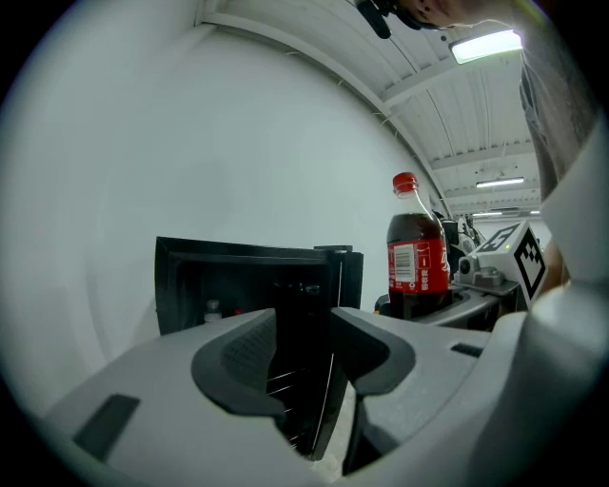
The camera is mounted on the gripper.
**how far away is the dark fridge at (x=248, y=285) from the camera in this shot
In cm, please.**
About 48.7cm from the camera.

**I'd like the distance from the camera to the point at (x=283, y=218). In cm, please.**
69.0cm from the camera.

**How far is the point at (x=284, y=283) from where the picture was taken (cm)?**
About 44.0cm from the camera.

**Estimate, in the real 3D scene, the distance from the dark fridge at (x=248, y=285) to the point at (x=284, y=283). In cm, please.**
Close to 14.6cm.

